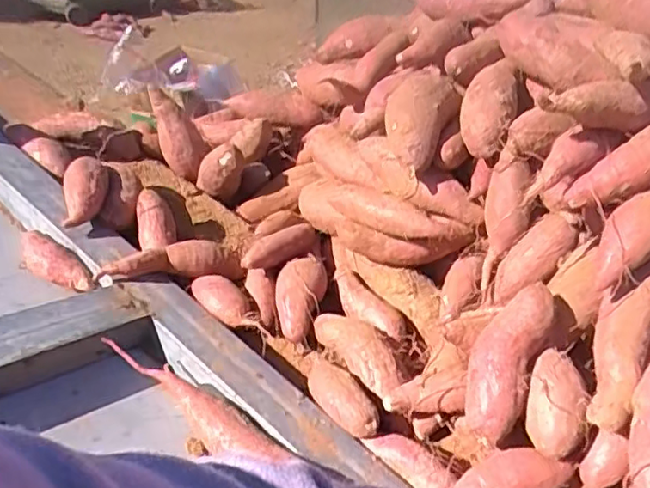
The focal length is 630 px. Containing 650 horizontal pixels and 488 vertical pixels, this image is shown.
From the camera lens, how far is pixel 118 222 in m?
0.698

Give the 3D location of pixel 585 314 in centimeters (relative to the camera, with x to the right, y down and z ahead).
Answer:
(22.3, 6.0, 53.6)

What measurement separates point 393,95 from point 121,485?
51.1 cm

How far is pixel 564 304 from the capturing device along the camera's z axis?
21.57 inches

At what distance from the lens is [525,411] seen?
0.491 meters

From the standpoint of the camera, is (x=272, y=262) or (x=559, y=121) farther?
(x=272, y=262)

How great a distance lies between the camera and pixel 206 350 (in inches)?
22.55

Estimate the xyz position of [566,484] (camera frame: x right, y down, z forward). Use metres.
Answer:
(0.192, 0.192, 0.501)

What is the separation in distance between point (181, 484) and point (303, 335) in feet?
1.352

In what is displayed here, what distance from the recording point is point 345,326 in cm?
61.9

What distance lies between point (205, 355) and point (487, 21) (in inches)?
17.92

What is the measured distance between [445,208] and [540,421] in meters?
0.226

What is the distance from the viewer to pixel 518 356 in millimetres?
496

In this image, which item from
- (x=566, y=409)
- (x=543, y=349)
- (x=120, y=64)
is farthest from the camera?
(x=120, y=64)

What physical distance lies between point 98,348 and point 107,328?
0.019 metres

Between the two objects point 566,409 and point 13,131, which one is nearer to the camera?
point 566,409

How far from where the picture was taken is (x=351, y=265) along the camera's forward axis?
0.680 meters

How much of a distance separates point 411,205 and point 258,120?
0.992 ft

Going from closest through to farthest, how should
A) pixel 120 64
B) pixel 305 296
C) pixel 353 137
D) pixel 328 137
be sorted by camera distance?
1. pixel 305 296
2. pixel 353 137
3. pixel 328 137
4. pixel 120 64

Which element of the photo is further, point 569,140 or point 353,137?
point 353,137

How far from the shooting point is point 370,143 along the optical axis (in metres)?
0.658

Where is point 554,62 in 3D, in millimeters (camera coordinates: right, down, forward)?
(206, -164, 567)

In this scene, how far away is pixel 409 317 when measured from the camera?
651mm
